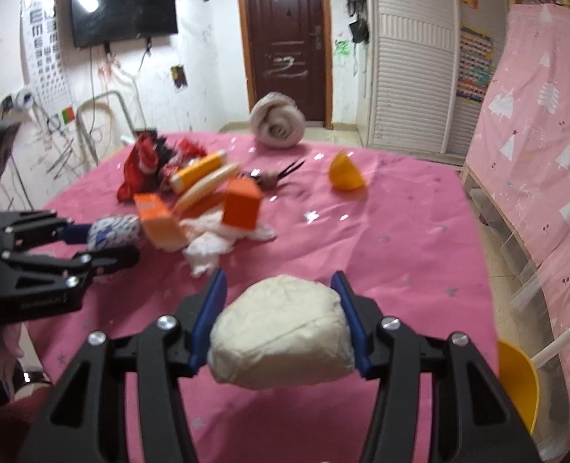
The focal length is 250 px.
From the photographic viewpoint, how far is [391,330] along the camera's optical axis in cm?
7.1

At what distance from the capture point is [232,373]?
7.1 cm

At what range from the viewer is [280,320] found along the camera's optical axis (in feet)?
0.26

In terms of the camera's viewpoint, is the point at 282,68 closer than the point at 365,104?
No

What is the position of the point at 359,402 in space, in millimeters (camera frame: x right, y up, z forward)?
(40, -92, 104)

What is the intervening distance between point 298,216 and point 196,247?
3.71 inches

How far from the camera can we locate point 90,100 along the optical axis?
2.589ft

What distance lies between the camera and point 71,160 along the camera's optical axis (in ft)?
2.54

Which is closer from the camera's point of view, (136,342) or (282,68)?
(136,342)

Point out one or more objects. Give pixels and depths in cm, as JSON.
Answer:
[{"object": "crumpled white paper wad", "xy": [281, 329], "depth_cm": 7.7}, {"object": "bag", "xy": [117, 234], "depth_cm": 14.7}]

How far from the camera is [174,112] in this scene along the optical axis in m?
1.57

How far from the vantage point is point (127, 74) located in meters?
0.99

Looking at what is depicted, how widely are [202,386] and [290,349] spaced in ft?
0.26

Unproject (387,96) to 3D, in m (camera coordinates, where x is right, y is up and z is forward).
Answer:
(0.826, 1.051, 1.615)

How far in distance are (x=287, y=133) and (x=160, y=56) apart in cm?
165.4

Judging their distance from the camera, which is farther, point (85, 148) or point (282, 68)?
point (282, 68)

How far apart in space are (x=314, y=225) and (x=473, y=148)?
167.8 cm

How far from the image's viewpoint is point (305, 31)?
72.26 inches
